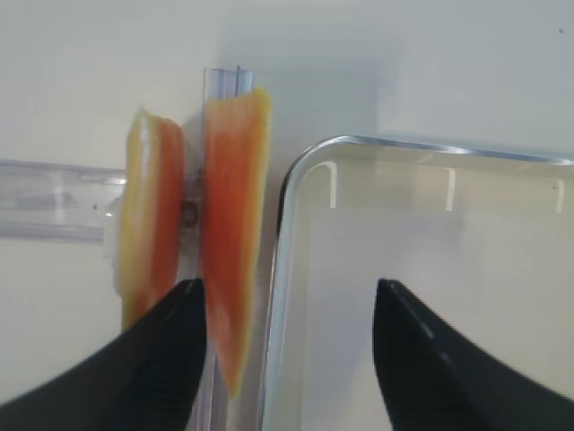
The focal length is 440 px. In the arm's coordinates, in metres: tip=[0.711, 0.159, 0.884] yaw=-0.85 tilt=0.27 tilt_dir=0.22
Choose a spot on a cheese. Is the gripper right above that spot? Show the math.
Cheese: at (235, 225)
Going straight down, the gripper lands at: (262, 226)
Gap right in the image ≈ -0.015 m
Gap up in the image ≈ 0.019 m
Image right, in the arm's axes = (cos(yaw), sin(yaw)) = (cos(-0.85), sin(-0.85)) = (0.660, -0.751)
Image up, in the arm's axes = (-sin(yaw), cos(yaw)) = (0.751, 0.660)
Move = gap right · image right + gap up · image up = -0.015 · (0.660, -0.751) + 0.019 · (0.751, 0.660) = (0.004, 0.024) m
Target = tip + move = (0.711, 0.159) + (0.004, 0.024) = (0.715, 0.183) m
Distance to move = √(0.004² + 0.024²) = 0.024 m
Lined up (within 0.02 m)? 0.024 ≥ 0.02, so no
